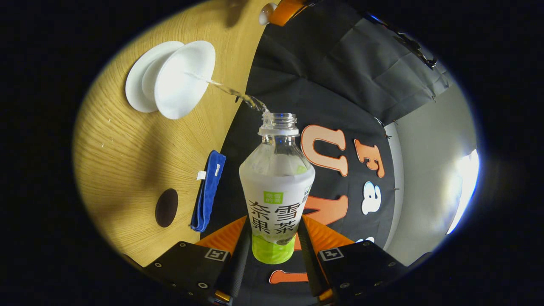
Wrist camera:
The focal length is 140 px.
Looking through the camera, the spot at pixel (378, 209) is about 67.6cm away.
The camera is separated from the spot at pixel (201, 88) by 11.7cm.
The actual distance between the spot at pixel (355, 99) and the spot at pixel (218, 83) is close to 105.9cm.
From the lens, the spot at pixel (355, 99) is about 87.2cm away.
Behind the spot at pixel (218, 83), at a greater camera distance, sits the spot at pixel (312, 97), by 46.5cm.
